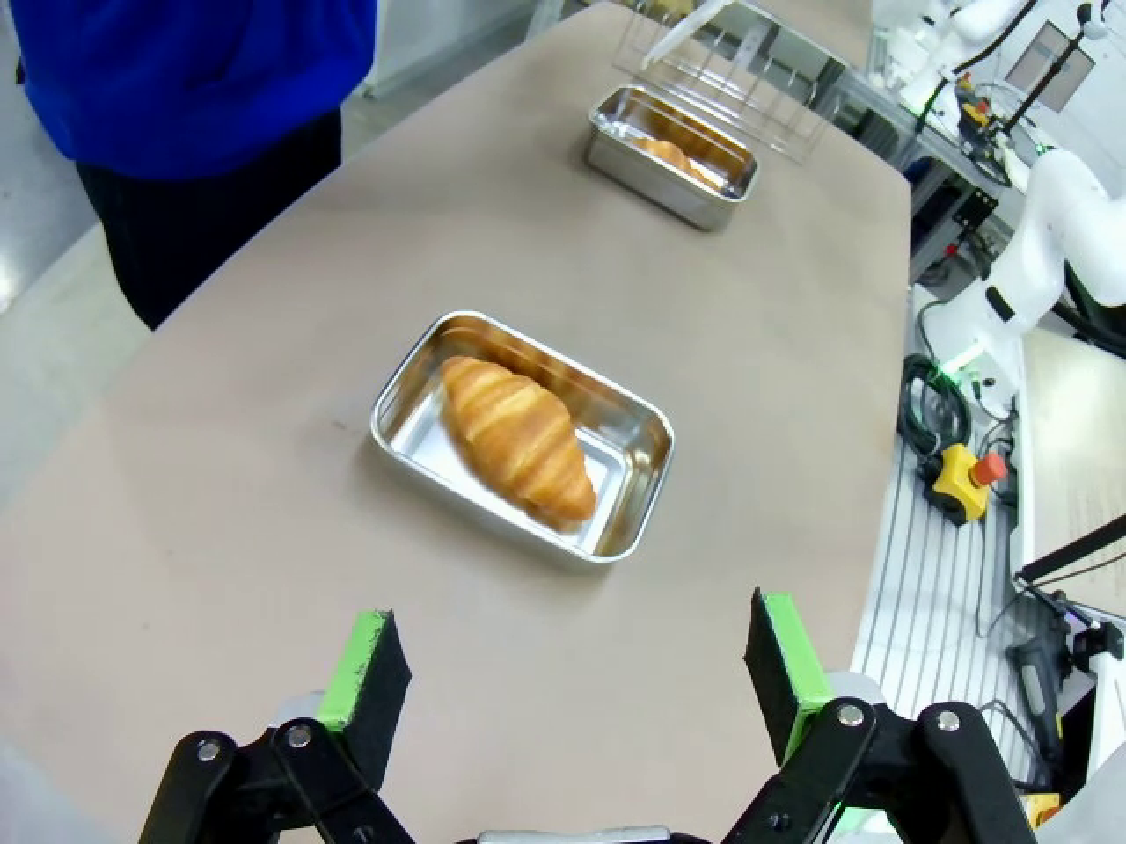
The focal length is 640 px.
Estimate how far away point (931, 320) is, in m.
0.891
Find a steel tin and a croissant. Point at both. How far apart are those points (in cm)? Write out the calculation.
Steel tin: pixel (489, 500), depth ≈ 42.9 cm
Croissant: pixel (514, 436), depth ≈ 41.5 cm
Difference across the image ≈ 4.7 cm
Depth difference = 42.9 − 41.5 = 1.4 cm
Distance = √(difference across the image² + depth difference²) = √(4.7² + 1.4²) = 4.9 cm
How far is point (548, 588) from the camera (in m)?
0.414
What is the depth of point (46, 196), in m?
1.381
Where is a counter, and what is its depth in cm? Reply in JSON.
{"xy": [212, 510], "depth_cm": 36.9}
